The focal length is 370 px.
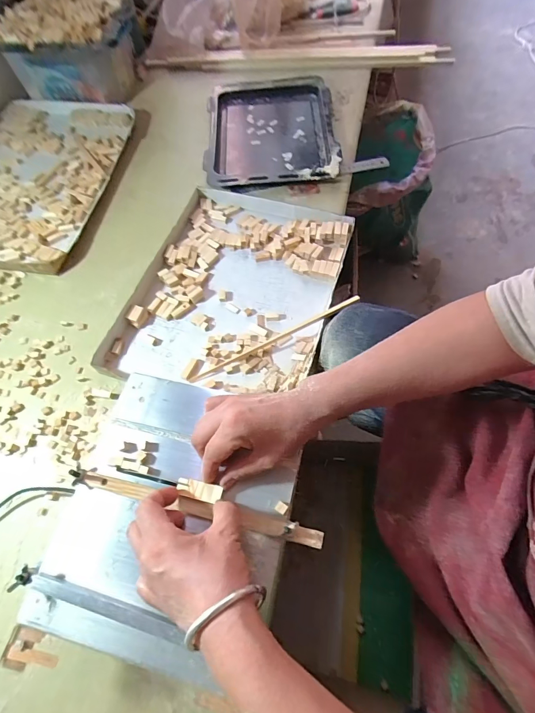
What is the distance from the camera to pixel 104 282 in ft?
2.13

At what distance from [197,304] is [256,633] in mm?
459

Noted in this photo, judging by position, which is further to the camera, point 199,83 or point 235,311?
point 199,83

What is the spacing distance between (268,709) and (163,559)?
12.0 centimetres

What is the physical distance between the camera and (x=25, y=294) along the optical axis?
0.64m

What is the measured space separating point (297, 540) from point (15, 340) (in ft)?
1.77

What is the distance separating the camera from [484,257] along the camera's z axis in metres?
1.53

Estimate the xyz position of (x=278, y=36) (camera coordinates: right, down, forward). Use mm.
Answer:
(28, -853, 978)

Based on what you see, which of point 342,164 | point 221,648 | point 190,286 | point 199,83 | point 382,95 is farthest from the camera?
point 382,95

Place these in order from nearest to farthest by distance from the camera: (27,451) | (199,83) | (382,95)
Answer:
1. (27,451)
2. (199,83)
3. (382,95)

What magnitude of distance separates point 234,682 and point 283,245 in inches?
22.17

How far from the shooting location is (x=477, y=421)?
0.41 m

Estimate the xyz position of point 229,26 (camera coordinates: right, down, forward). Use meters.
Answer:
(-0.103, -0.891, 0.991)

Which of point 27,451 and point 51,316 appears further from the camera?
point 51,316

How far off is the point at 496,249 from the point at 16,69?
5.581ft

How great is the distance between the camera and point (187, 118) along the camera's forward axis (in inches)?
32.95

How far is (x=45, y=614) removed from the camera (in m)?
0.34

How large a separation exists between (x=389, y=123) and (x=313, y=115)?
1.073 feet

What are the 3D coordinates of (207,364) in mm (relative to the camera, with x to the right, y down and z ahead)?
(-89, 12, 551)

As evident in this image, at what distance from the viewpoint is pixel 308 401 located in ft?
1.17

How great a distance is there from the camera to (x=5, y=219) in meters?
0.71

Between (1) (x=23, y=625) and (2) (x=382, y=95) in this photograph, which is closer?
(1) (x=23, y=625)

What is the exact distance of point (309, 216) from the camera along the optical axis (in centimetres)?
66.5
